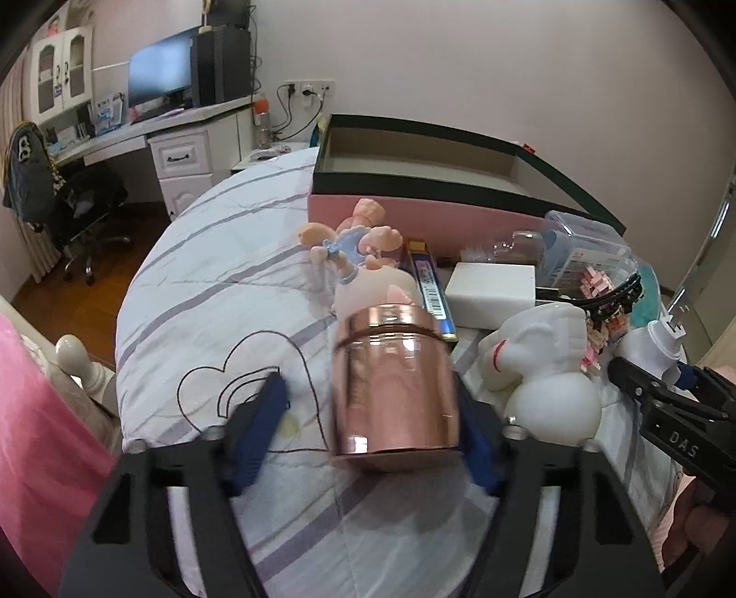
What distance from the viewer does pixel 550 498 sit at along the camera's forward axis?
79mm

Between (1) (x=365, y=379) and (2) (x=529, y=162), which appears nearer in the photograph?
(1) (x=365, y=379)

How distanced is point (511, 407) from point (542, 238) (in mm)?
124

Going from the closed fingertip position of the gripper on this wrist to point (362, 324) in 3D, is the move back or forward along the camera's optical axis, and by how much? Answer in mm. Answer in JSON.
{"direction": "back", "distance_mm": 33}

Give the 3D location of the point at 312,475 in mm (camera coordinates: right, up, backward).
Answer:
(-18, -64, -89)

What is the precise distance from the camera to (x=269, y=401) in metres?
0.092

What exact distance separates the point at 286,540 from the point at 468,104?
1543 mm

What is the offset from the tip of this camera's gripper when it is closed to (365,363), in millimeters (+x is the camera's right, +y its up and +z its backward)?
(2, 16, 42)

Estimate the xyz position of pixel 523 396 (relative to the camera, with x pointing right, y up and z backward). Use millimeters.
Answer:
(63, -37, -93)

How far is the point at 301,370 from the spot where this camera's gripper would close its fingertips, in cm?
2.9

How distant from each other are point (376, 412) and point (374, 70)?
1.447m

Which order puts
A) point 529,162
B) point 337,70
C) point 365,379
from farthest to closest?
point 337,70
point 529,162
point 365,379

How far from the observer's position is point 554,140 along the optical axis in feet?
3.557

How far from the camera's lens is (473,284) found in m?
0.145

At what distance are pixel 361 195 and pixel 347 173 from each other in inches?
0.60

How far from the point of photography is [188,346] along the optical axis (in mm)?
121

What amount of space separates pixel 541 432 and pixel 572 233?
0.128 meters

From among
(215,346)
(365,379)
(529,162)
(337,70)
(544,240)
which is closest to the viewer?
(365,379)

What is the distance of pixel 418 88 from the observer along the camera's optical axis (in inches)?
41.01

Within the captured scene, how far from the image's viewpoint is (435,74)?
38.56 inches

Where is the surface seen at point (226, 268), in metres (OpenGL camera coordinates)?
(-0.084, 0.021, -0.163)

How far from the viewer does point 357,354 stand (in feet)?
0.300

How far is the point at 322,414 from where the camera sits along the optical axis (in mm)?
108

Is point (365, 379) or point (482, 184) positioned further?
point (482, 184)

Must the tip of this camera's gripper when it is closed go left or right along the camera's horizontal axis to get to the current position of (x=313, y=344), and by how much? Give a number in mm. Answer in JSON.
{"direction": "left", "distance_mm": 22}

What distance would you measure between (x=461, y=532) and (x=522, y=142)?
5.358 ft

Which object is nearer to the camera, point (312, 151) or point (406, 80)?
point (312, 151)
